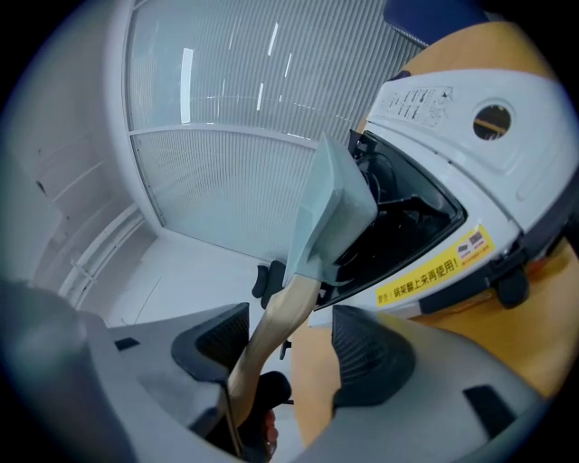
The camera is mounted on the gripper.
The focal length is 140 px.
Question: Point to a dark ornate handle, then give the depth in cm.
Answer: Not in frame.

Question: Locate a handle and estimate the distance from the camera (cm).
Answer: (271,326), 7.5 centimetres

